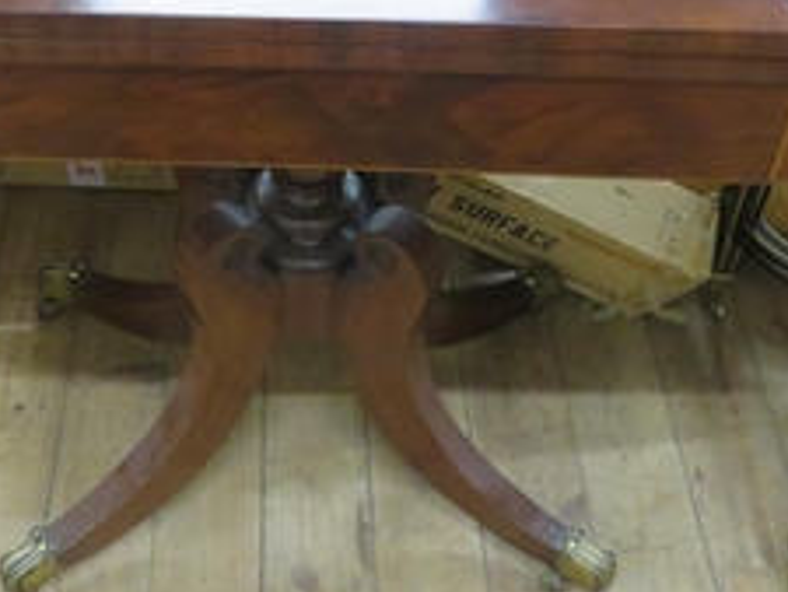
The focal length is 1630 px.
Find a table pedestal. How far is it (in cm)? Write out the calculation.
Location: (295, 296)
Endpoints: (43, 310), (527, 310)
Size in the image = 527 - 43 = 484 px
Physical size ≈ 40.5 cm
Depth = focal length * physical size / size in the image = 1630 * 40.5 / 484 = 136.4 cm
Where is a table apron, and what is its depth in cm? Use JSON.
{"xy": [327, 113], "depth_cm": 109.5}
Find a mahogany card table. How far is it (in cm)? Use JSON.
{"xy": [358, 22], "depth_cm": 104.1}
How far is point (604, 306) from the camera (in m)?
1.699
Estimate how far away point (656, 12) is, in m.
1.041
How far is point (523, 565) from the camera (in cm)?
149.6
